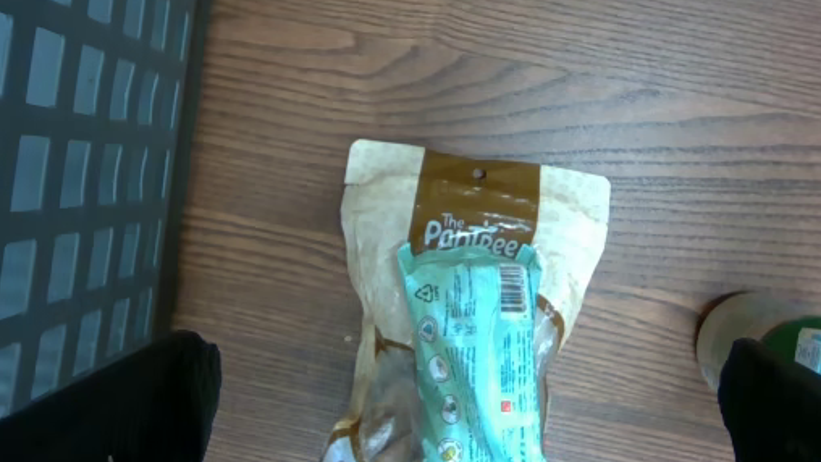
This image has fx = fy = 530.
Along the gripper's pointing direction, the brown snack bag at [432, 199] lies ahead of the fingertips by 18.6 cm.
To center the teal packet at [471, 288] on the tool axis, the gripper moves 0.4 cm to the right and 9.5 cm down.
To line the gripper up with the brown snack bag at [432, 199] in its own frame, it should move 1.7 cm to the left and 6.8 cm down.
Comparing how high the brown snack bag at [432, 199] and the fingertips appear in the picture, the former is higher.
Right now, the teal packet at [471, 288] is 17.2 cm from the gripper tips.
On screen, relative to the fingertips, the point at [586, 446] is lower.
